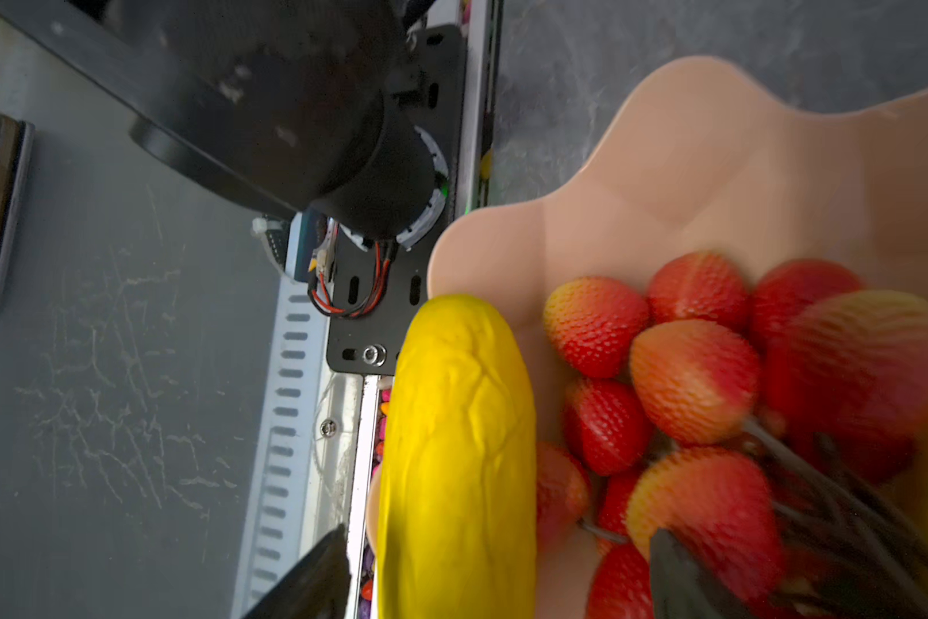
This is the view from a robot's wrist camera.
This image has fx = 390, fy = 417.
Prompt: Dragging the peach scalloped plastic bowl at x=903, y=188 to the left in the image: toward the centre or away from the centre?
a. away from the centre
b. toward the centre
Response: b

Prompt: Suppose the peach scalloped plastic bowl at x=903, y=188 gets flicked horizontally so it crosses the whole picture before leaving. Does it go left or right?
a. left
b. right
Response: a

